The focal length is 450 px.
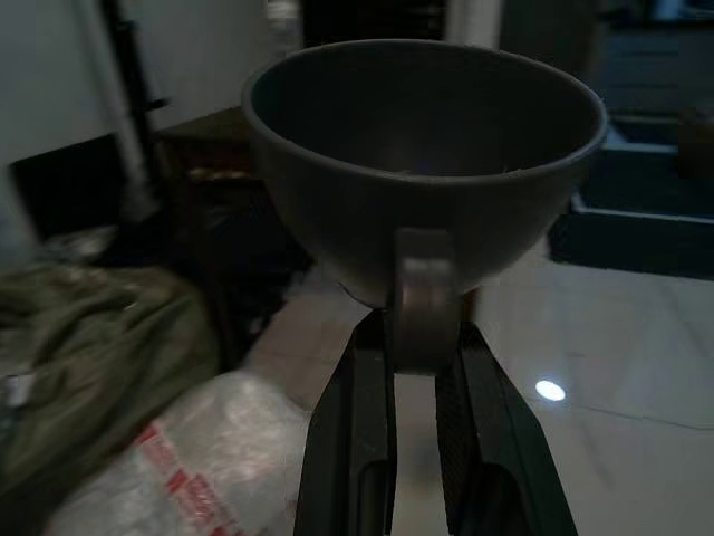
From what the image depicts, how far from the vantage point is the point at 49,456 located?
2.062 ft

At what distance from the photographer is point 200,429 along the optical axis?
0.732m

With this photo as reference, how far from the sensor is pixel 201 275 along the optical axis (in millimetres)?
1007

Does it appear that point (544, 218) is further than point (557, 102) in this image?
No

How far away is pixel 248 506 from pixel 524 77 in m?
0.705

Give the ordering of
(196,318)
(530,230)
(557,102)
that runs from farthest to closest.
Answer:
(196,318)
(557,102)
(530,230)

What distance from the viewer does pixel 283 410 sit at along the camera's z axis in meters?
0.774

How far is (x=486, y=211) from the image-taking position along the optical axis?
9.0 centimetres

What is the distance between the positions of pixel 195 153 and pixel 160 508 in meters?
0.606

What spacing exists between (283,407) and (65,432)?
322mm

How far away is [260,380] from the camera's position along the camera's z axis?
81.3cm

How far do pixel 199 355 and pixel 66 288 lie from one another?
0.300 m

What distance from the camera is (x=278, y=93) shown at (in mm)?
134

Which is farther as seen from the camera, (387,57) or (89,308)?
(89,308)

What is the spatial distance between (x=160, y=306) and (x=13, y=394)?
11.31 inches

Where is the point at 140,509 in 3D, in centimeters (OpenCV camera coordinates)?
(-31.6, 35.6, 64.9)

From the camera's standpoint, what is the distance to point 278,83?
0.437ft

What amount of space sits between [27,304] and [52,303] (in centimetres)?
4.1

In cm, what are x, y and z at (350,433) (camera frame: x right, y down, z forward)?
(-0.1, 2.7, 7.0)

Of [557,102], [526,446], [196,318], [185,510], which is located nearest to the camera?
[526,446]

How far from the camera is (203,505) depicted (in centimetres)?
65.7

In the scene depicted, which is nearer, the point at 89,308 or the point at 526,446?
the point at 526,446

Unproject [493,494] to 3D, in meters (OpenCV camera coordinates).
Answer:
(0.021, 0.036, 0.070)
